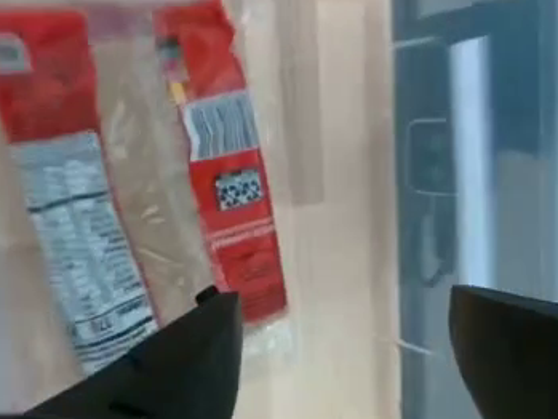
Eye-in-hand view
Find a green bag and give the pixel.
I can't tell, because I don't see any green bag.
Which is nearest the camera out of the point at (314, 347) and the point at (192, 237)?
the point at (192, 237)
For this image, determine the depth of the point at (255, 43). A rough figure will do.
28 cm
